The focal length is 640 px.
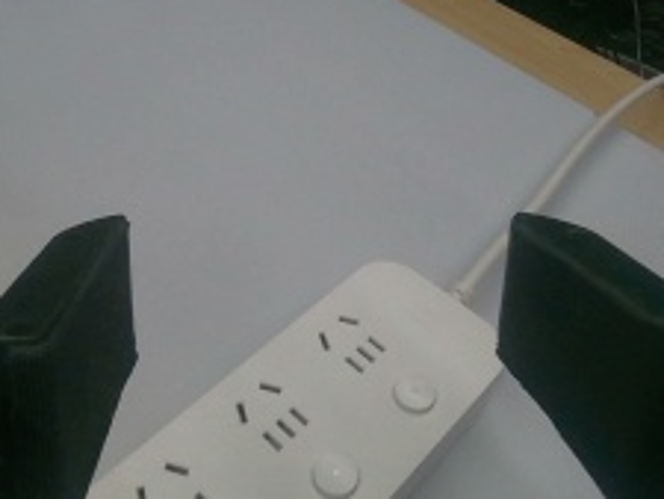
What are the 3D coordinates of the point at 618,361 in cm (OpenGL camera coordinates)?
(3.3, -1.3, -8.0)

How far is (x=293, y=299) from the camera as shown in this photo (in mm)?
291

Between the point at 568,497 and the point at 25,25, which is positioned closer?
the point at 568,497

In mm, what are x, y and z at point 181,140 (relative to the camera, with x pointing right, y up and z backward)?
(-85, 62, -354)

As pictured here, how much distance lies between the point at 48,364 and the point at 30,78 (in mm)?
370

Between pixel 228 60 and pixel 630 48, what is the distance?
1676 millimetres

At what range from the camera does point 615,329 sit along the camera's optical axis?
0.265 ft

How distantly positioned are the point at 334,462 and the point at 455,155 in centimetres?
21.3

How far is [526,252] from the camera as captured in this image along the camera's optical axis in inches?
3.86

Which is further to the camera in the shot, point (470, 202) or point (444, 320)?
point (470, 202)

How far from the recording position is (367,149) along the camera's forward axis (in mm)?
367

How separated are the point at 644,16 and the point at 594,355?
2042mm

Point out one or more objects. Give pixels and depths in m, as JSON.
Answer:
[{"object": "power strip", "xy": [320, 435], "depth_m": 0.216}]

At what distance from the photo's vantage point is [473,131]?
388mm

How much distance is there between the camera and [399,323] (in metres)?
0.25

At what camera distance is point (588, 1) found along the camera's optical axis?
71.93 inches

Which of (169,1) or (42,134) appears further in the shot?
(169,1)

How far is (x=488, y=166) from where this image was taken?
367mm
